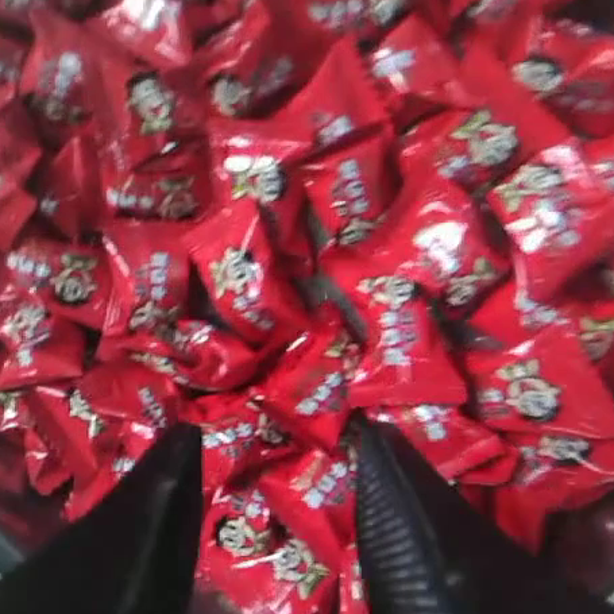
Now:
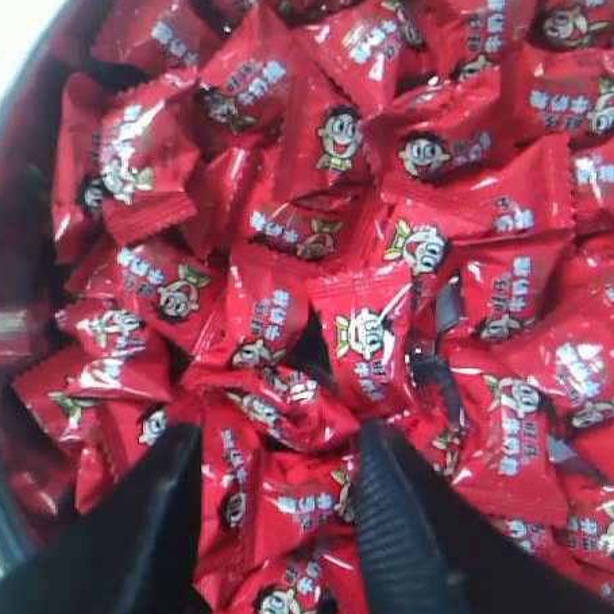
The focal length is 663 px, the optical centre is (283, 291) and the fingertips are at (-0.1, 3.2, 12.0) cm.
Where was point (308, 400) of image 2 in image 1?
[203, 343]
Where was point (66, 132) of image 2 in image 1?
out of view
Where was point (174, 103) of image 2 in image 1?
[3, 116]
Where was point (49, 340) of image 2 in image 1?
out of view
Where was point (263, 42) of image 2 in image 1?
[52, 41]
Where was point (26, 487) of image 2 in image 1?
out of view
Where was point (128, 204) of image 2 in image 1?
out of view
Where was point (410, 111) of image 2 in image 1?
[200, 59]
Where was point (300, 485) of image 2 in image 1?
[219, 420]
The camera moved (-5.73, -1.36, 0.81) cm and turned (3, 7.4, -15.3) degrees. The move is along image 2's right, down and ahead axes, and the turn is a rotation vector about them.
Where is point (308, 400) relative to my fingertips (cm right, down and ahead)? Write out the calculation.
Same point in image 1: (203, 343)
Lens distortion: small
Without the rotation = (203, 343) rotated by (-3, -7.4, 15.3) degrees = (99, 344)
Shift in x = 99 - 308 = -209 px
Pixels from centre = 99 - 283 = -184 px
Depth = (focal length * move right - pixels from centre * move ahead) / shift = (663 * (-5.73) - (-184) * 0.81) / (-209) = (-3798.99 - (-149.04)) / (-209) = -3649.95 / (-209) = 17.5 cm
Right of the camera = (x - centre x) * depth / focal length = (308 - 283) * 17.5 / 663 = 0.7 cm
Down from the camera = (y - centre y) * depth / focal length = (400 - 291) * 17.5 / 663 = 2.9 cm
Offset = (right, down, depth) - fingertips = (0.7, 2.9, 17.5) - (-0.1, 3.2, 12.0) = (0.8, -0.3, 5.5) cm
Between the fingers? no
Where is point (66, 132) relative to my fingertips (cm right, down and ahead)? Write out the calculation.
Same point in image 1: out of view, so can't triangulate
Depth ~ 16.6 cm
Right of the camera = (x - centre x) * depth / focal length = (66 - 283) * 16.6 / 663 = -5.4 cm
Down from the camera = (y - centre y) * depth / focal length = (132 - 291) * 16.6 / 663 = -4.0 cm
Offset = (right, down, depth) - fingertips = (-5.4, -4.0, 16.6) - (-0.1, 3.2, 12.0) = (-5.3, -7.2, 4.6) cm
Between the fingers? no
